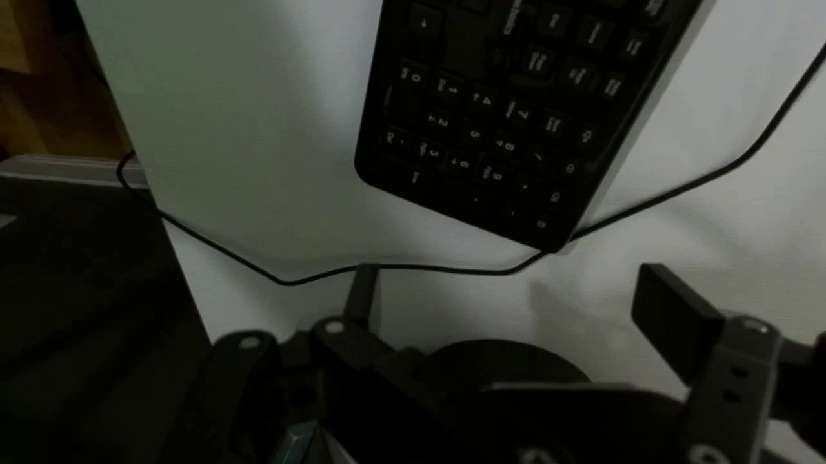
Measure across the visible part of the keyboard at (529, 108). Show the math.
Actual size ≈ 13.6 cm
Edge pixels: (369, 79), (631, 127)
Size in pixels = √((631 - 369)² + (127 - 79)²) = 266 px
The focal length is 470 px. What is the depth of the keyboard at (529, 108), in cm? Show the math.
Distance = focal length · actual size / size in pixels = 470 · 13.6 / 266 = 24.0 cm
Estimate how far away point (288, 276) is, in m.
0.367
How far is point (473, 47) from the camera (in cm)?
23.1
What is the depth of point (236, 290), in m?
0.387
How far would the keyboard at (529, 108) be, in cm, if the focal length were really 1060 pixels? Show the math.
Distance = focal length · actual size / size in pixels = 1060 · 13.6 / 266 = 54.2 cm
